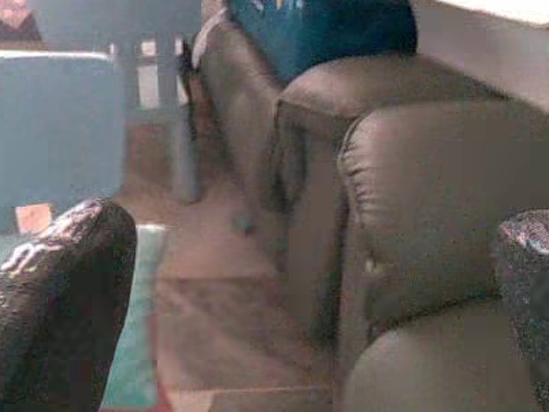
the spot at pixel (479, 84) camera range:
79 cm.
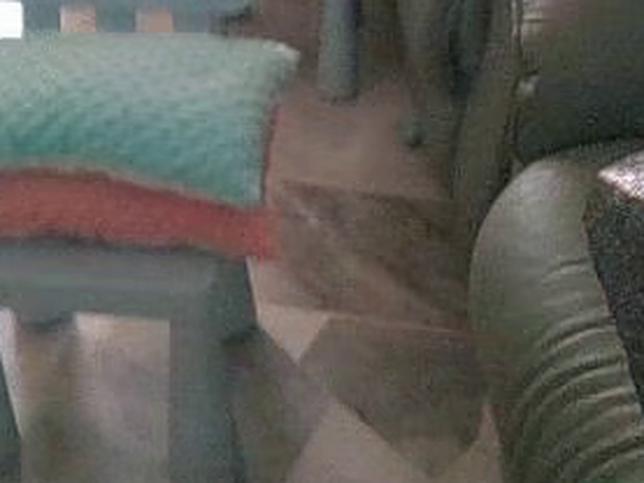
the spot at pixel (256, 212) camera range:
91 cm.
